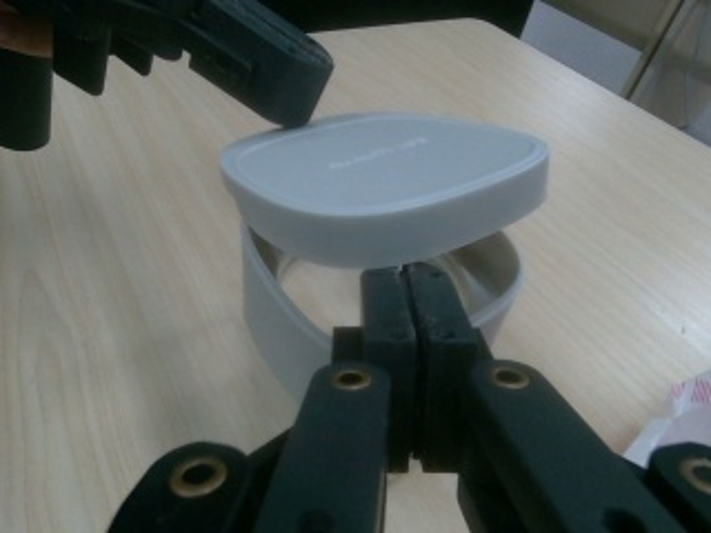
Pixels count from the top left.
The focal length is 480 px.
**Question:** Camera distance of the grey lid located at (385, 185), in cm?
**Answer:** Around 13 centimeters.

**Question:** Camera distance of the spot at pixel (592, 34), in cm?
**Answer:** Around 210 centimeters.

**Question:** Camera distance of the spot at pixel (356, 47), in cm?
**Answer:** Around 48 centimeters.

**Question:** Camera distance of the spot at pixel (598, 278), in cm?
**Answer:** Around 29 centimeters.

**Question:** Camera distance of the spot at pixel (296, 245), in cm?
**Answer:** Around 13 centimeters.

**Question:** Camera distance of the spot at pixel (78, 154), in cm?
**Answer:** Around 31 centimeters.

